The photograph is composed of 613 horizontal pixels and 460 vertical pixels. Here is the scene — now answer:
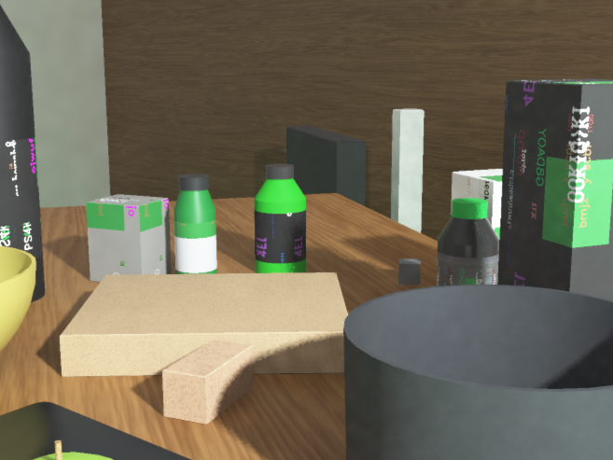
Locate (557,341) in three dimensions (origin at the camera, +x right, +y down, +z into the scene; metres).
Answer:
(0.148, 0.066, 0.518)

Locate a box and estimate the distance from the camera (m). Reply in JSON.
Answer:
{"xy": [207, 381], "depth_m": 0.553}

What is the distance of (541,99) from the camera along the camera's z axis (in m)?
0.53

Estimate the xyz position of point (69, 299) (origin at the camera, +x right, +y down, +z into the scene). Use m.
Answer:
(-0.228, 0.067, 0.838)

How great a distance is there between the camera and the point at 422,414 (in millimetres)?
385

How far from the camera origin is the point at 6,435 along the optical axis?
0.52 m

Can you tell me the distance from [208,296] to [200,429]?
0.20 m

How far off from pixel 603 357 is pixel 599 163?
0.367ft

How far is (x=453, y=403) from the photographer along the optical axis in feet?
1.23

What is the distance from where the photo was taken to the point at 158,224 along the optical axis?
35.43 inches

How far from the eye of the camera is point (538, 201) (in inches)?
21.24

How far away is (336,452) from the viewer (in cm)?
51.9

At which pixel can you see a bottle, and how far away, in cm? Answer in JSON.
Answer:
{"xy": [280, 223], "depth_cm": 90.9}

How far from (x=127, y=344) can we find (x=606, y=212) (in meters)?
0.34

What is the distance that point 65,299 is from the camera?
842mm

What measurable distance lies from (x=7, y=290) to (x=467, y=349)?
1.033ft

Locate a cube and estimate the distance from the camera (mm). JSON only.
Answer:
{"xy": [409, 271], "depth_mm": 889}
